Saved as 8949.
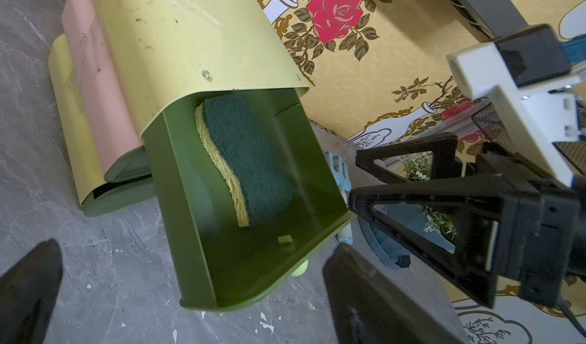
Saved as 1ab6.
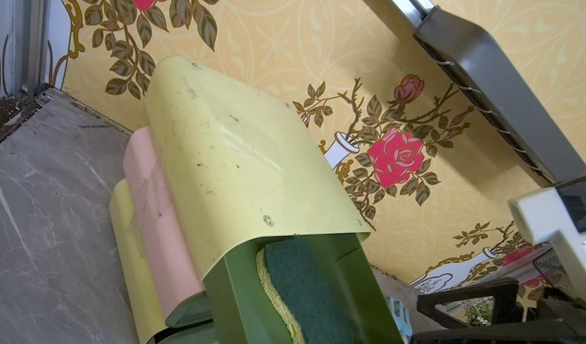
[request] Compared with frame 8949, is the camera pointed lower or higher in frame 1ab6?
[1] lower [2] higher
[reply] 2
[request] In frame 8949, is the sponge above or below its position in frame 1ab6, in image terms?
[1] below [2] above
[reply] 2
